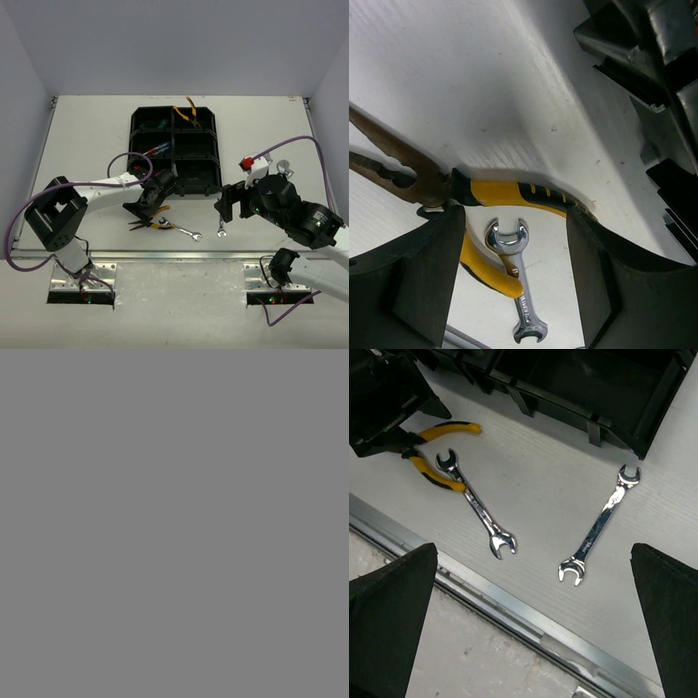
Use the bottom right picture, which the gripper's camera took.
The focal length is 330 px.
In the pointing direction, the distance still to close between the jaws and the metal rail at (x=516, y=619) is 6.3 cm.
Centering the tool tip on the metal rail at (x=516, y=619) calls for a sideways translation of 2.0 cm to the left.
